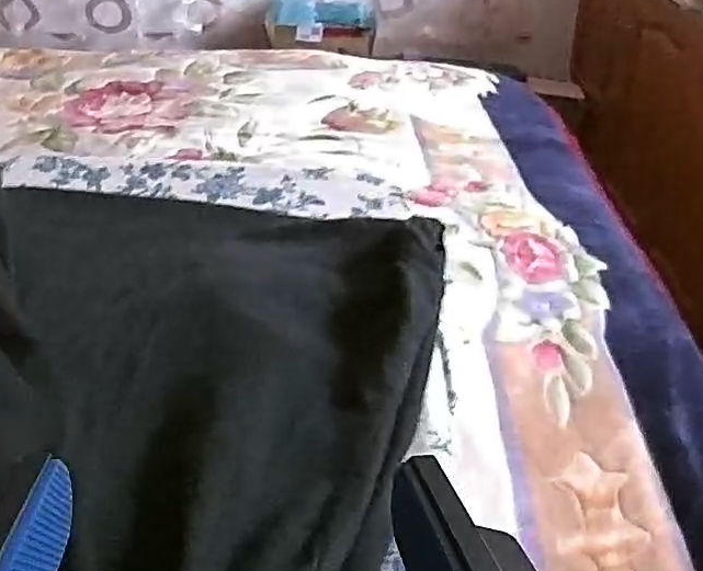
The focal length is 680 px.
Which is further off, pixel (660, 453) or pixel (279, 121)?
Pixel (279, 121)
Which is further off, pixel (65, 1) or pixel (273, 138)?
Pixel (65, 1)
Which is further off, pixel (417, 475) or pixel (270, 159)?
Pixel (270, 159)
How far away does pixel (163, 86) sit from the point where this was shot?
50.2 inches
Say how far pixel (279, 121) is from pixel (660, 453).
33.0 inches
